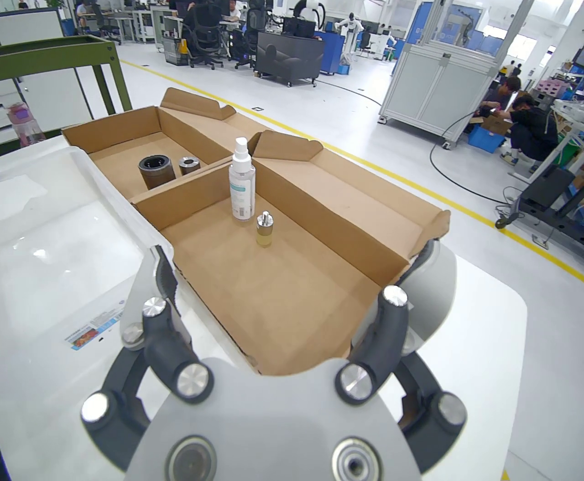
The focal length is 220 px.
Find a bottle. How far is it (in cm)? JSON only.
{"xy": [242, 172], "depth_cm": 32.4}
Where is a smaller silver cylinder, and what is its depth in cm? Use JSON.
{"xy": [189, 164], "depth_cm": 40.6}
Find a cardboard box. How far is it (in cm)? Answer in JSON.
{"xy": [293, 301], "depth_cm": 30.5}
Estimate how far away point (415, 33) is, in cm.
528.1
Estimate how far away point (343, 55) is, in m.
4.675
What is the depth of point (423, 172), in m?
1.918
